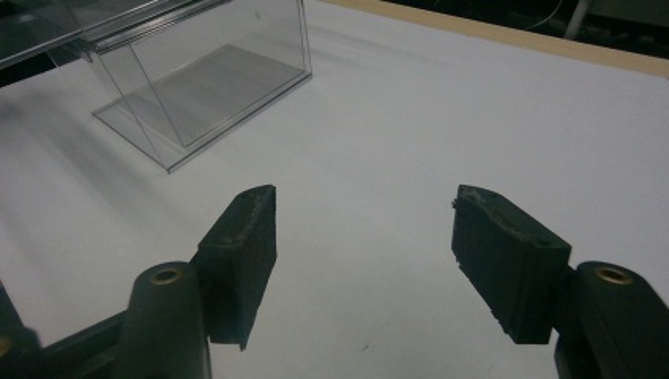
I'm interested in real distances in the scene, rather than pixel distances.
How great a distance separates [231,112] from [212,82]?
3.9 centimetres

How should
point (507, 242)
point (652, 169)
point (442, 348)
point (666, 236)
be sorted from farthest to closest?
1. point (652, 169)
2. point (666, 236)
3. point (442, 348)
4. point (507, 242)

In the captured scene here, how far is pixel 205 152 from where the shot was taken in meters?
0.31

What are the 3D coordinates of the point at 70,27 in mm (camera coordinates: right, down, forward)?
(-166, -101, 214)

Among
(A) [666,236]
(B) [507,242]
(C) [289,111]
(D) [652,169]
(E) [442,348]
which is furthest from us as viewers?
(C) [289,111]

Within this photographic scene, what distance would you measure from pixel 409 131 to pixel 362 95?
7.4 cm

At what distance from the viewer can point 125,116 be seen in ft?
1.19

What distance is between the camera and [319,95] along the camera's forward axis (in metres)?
0.36

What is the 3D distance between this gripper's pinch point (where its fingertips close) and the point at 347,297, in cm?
11.2

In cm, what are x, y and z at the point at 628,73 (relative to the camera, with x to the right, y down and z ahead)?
(29.8, -11.7, 34.4)

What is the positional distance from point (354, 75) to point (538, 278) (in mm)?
345

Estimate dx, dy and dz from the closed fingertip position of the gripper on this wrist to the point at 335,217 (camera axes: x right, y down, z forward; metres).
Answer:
(-0.008, 0.014, 0.137)

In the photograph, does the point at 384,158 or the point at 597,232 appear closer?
the point at 597,232

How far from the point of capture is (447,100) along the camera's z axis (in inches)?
13.24

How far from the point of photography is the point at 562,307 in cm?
6.8

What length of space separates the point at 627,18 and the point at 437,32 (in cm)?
140.5

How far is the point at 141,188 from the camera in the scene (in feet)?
0.94

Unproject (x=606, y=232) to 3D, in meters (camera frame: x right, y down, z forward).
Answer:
(0.179, 0.029, 0.223)

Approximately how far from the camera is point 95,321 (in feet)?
0.69

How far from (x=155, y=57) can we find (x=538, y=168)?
0.31 metres

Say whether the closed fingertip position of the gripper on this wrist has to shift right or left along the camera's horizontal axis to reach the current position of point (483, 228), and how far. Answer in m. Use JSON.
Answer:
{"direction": "right", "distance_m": 0.028}

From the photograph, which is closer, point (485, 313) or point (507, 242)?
point (507, 242)

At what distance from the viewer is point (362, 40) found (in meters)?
0.44

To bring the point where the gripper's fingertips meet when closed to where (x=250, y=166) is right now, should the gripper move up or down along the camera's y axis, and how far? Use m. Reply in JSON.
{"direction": "up", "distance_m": 0.026}

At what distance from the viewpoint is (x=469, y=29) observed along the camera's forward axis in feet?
1.45

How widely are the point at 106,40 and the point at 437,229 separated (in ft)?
0.82
